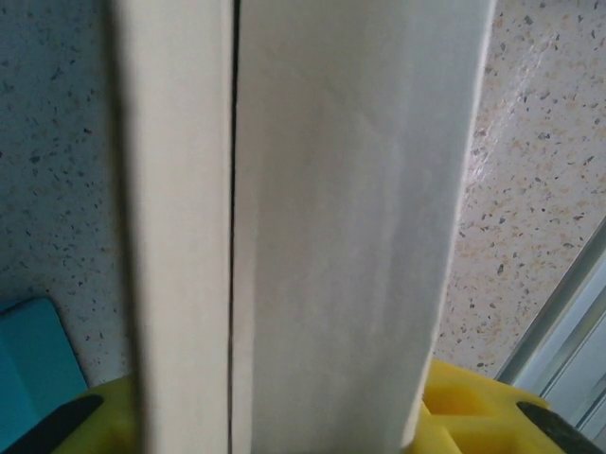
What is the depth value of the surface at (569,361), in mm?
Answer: about 188 mm
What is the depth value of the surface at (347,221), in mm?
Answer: about 47 mm
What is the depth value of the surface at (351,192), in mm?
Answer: about 46 mm
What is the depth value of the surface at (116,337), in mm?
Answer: about 193 mm
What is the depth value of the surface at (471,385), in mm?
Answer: about 68 mm
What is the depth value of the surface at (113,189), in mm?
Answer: about 173 mm
